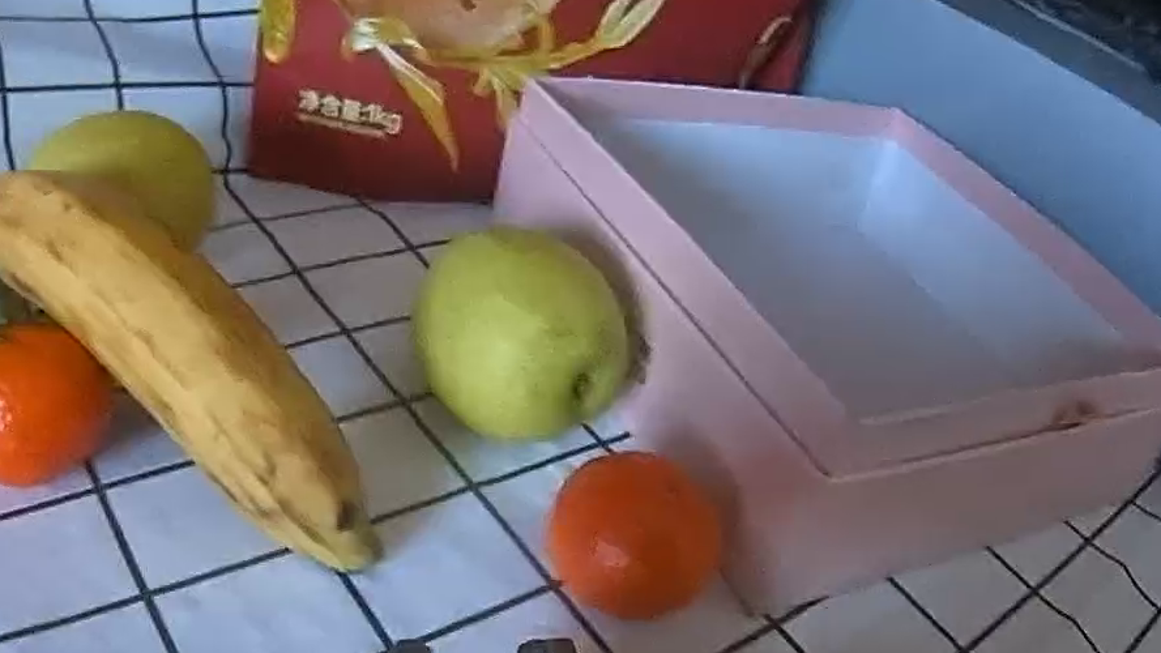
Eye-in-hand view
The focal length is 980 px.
### To set a cup down right next to the open pink box located at 969,466, which side of the image should it go on, right or left?
Right

### Would it be wrong to deny that the green apple is to the right of the leafy mandarin located at 24,404, from the camera's perspective?
Yes

### Which direction, right or left, in the image should the green apple be carried to place it onto the leafy mandarin located at 24,404?
Left

### If the left arm grips the green apple across its width and the right arm grips the open pink box located at 969,466 the same way, which arm's gripper is open wider, left arm or right arm?
Right arm

